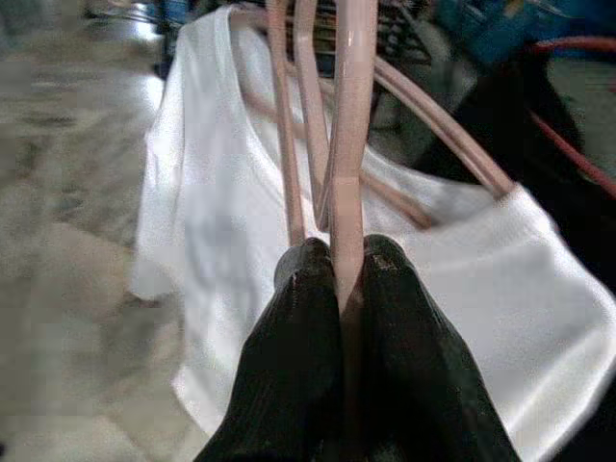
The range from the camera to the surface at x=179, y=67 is 327 millimetres.
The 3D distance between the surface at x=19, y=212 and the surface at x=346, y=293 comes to 1304 millimetres.
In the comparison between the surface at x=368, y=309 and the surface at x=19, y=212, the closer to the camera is the surface at x=368, y=309.
